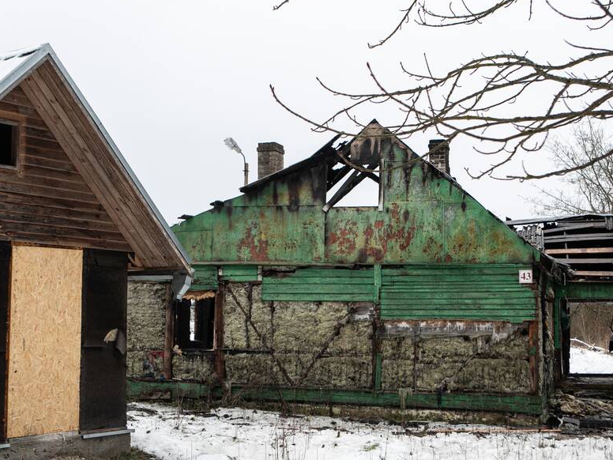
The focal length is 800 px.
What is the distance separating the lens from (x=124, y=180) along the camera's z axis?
11.3 meters

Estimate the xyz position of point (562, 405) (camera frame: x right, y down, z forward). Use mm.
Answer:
(5659, 3880, 17860)

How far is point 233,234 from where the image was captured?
18526 millimetres

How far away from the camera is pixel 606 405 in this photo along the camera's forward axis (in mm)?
18209

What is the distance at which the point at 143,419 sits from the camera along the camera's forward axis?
50.4ft

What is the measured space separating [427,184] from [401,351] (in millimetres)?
3593

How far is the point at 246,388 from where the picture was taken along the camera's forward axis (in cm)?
1799

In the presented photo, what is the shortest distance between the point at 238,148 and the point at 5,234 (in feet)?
46.0

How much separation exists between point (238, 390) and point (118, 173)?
8136mm

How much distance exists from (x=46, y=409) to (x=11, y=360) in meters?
0.86

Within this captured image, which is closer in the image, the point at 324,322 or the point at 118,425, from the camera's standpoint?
the point at 118,425

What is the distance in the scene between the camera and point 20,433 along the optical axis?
10.4 meters

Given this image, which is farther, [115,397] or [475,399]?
[475,399]

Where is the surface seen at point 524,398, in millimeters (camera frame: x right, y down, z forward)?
(4371, 3387, 16232)

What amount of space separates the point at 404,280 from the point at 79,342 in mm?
8040

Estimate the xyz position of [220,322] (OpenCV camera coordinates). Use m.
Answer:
(-1.97, 2.13, 18.38)

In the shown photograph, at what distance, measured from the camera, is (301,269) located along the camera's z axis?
1788cm

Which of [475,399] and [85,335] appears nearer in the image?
[85,335]

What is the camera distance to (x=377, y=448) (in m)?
13.2

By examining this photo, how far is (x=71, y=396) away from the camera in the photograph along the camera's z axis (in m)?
11.1

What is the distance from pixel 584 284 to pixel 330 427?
852cm
